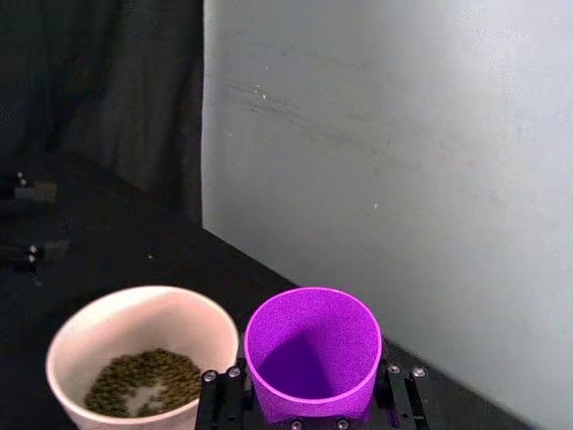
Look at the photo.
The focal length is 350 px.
How much distance separates the camera from the cream-white bowl seen at column 81, row 323 in cm? Reply in plain English.
It's about 28.0 cm away.

what is distance of the cup seen at column 312, row 352 to the camera
(Unit: cm) Reply in plain English.
Maybe 16.4 cm.

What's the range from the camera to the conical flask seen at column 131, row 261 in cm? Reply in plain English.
I don't see a conical flask.

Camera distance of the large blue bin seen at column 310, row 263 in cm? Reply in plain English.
No large blue bin in view, so I can't say.

